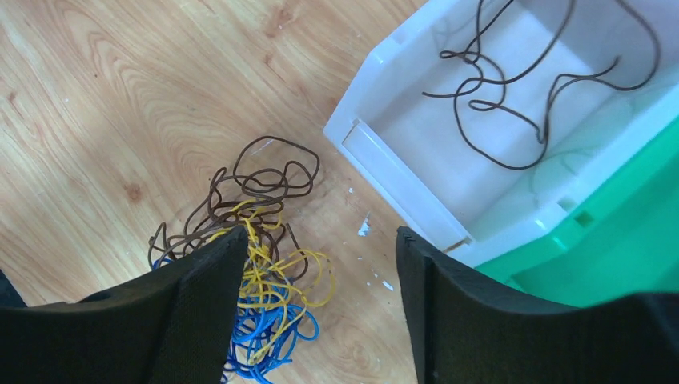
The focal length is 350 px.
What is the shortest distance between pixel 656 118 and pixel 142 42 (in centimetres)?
33.0

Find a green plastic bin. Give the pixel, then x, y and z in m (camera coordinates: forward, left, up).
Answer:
(616, 256), at (0.224, -0.185, -0.044)

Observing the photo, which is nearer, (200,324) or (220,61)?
(200,324)

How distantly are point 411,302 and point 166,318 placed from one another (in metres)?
0.076

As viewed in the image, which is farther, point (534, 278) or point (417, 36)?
point (534, 278)

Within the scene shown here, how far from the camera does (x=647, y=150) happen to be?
0.514 ft

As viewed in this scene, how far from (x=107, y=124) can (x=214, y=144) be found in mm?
88

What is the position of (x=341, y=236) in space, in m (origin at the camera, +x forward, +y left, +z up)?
(0.242, -0.004, -0.032)

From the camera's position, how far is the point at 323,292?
0.239 metres

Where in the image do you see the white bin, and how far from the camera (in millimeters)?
[401, 180], 201 millimeters

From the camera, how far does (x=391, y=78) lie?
0.629 feet

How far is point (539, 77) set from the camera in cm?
23.9

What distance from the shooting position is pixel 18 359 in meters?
0.045

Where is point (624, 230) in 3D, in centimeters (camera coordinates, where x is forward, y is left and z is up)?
(22.5, -19.0, -2.6)

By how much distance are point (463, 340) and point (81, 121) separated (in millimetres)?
309

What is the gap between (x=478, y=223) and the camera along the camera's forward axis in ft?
0.714

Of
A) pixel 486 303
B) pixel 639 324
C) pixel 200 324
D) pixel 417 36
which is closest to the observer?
pixel 639 324

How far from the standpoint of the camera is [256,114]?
254 mm

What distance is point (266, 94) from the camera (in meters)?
0.255
